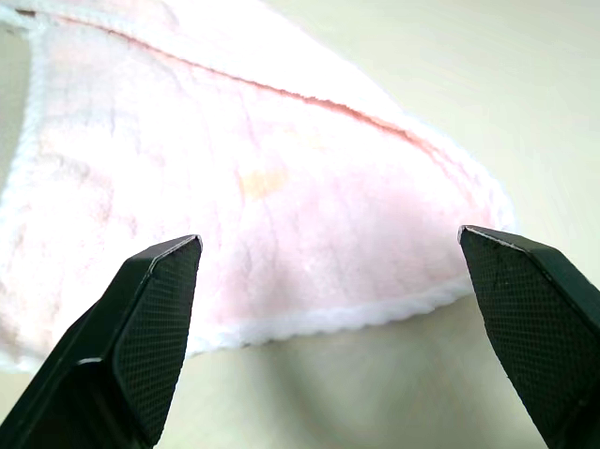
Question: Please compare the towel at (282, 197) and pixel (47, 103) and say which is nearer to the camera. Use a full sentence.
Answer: Of the towel at (282, 197) and pixel (47, 103), nearest the camera position is the towel at (282, 197).

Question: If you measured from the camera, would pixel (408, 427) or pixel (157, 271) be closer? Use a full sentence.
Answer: Checking pixel (408, 427) against pixel (157, 271), the one with less depth is pixel (157, 271).

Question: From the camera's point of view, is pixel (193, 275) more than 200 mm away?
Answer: nope

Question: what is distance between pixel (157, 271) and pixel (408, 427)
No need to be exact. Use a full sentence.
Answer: As the crow flies, pixel (157, 271) to pixel (408, 427) is 97 mm.

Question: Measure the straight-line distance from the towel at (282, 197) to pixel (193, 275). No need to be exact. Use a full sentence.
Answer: Taking depth into account, the towel at (282, 197) and pixel (193, 275) are 86 mm apart.

